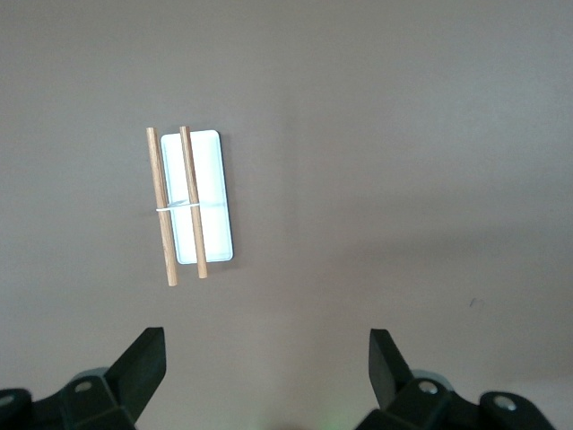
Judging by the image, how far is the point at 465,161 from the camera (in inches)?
24.37

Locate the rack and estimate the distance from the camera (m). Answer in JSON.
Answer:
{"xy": [207, 197], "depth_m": 0.637}

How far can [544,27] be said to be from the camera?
0.590 meters

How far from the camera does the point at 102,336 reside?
684 millimetres

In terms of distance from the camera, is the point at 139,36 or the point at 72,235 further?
the point at 72,235

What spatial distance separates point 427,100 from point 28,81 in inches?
28.37

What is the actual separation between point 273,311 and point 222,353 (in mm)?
133

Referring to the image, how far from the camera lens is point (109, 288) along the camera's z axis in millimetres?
673

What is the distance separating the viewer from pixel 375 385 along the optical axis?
13.6cm

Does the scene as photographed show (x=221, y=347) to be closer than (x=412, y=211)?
No

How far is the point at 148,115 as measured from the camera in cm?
63.3

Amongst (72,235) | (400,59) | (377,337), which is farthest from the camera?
(72,235)

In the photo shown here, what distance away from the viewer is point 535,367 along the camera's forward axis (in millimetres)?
656

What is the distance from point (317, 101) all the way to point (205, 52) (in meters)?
0.217

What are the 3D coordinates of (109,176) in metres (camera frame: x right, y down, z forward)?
(-0.330, -0.072, 0.648)

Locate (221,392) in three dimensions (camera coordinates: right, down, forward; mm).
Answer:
(-131, 355, 689)

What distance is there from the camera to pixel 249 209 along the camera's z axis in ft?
2.114

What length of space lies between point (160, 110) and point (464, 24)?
552 mm
